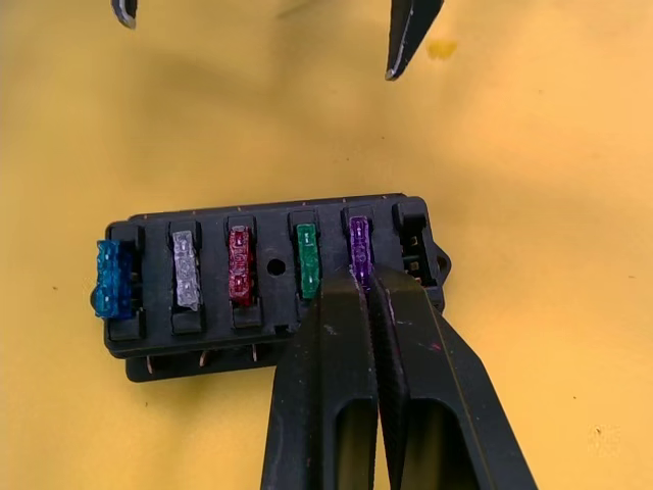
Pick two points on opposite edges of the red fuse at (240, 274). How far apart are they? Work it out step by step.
Real span ≈ 2.2 cm
Edges: (240, 226), (240, 305)
Span in pixels = 305 - 226 = 79 px
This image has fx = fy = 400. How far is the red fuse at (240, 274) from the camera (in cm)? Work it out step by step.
Distance from the camera = focal length · real span / span in pixels = 400 · 2.2 / 79 = 11.1 cm
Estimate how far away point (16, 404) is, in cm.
11.3
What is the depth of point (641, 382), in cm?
12.1
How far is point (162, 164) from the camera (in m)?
0.14
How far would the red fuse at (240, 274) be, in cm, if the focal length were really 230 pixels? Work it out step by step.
Distance from the camera = focal length · real span / span in pixels = 230 · 2.2 / 79 = 6.4 cm
